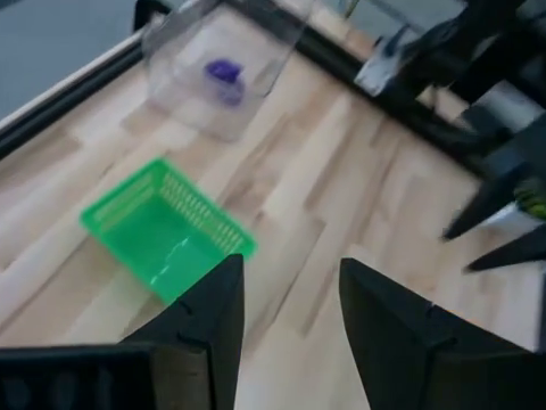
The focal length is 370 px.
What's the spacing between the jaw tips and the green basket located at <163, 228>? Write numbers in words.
thirty-five centimetres

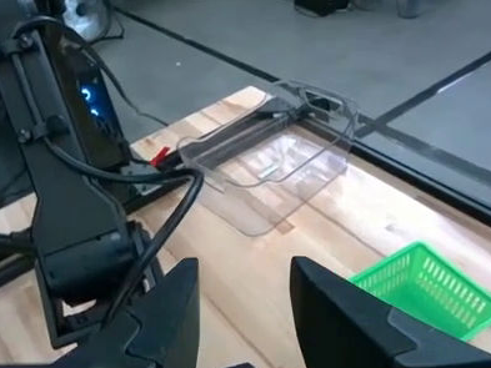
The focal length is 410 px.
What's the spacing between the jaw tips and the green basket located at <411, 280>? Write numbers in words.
forty-four centimetres

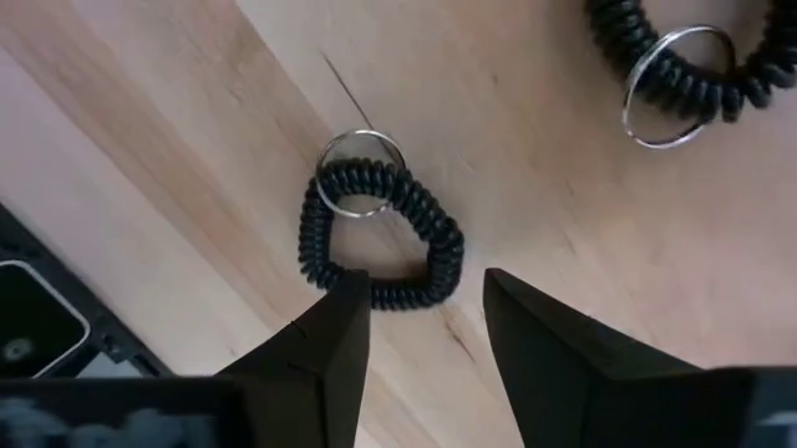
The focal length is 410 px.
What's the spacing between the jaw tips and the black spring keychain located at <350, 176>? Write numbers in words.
four centimetres

